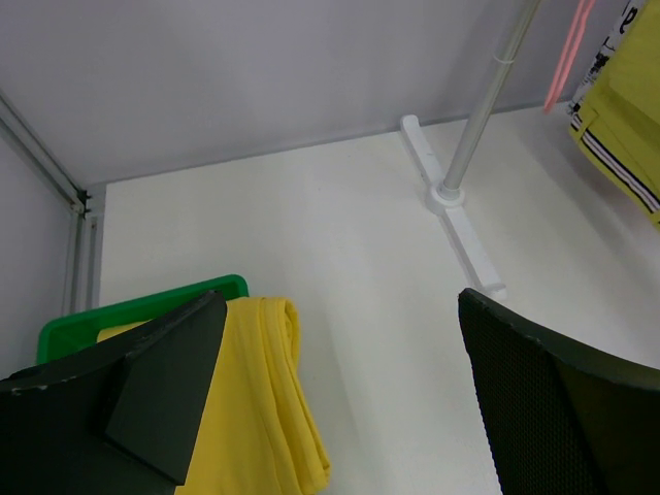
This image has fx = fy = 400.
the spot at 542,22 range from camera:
64 centimetres
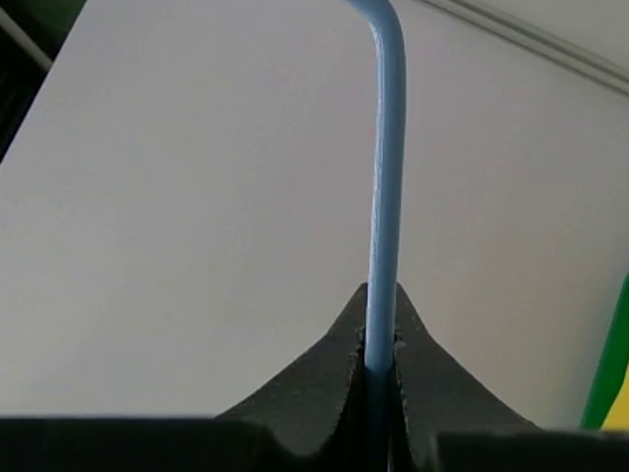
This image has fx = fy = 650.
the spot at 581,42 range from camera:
91 centimetres
